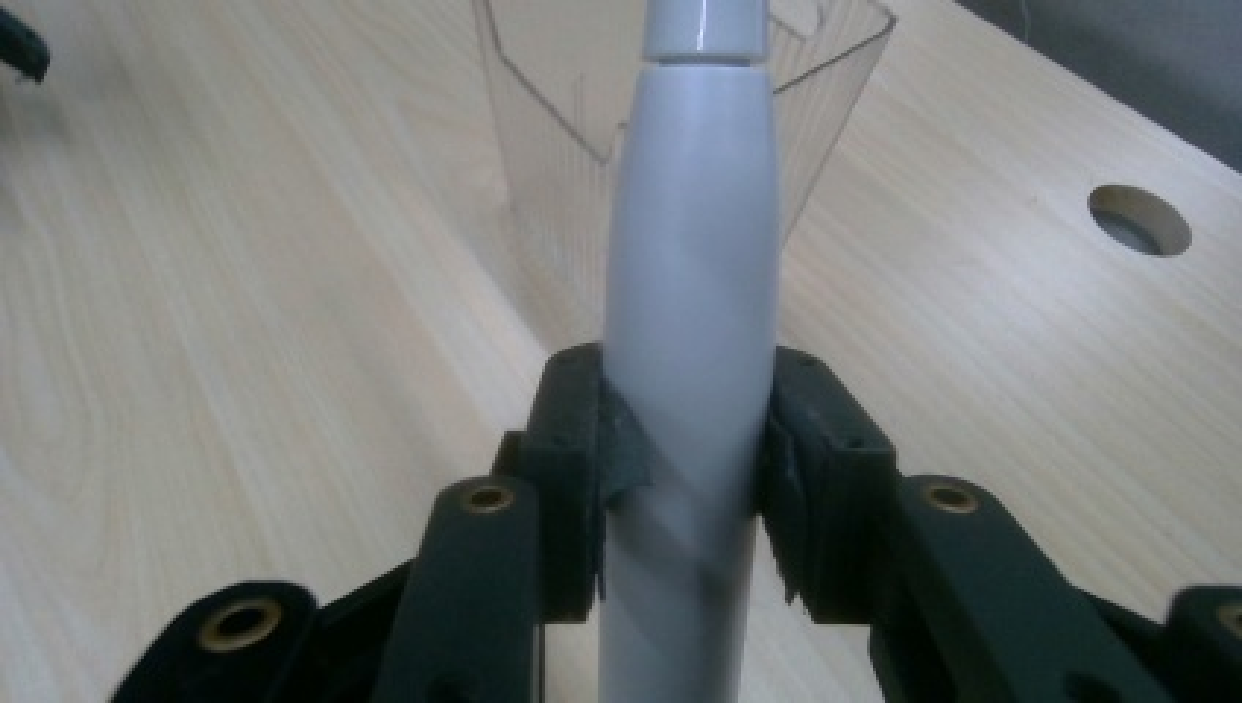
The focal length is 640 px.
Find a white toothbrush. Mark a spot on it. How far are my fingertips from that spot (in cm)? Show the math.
Where the fingertips would meet: pixel (670, 388), depth ~ 11.2 cm
White toothbrush: pixel (689, 294), depth ~ 8.3 cm
Forward = object depth - fingertip depth = 8.3 - 11.2 = -2.9 cm
Right of the fingertips ~ 0.0 cm
Down from the fingertips ~ -1.4 cm
Distance = sqrt(forward**2 + right**2 + down**2) = sqrt((-2.9)**2 + 0.0**2 + (-1.4)**2) = 3.2 cm
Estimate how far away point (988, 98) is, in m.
0.365
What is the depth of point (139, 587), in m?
0.199
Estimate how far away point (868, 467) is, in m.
0.073
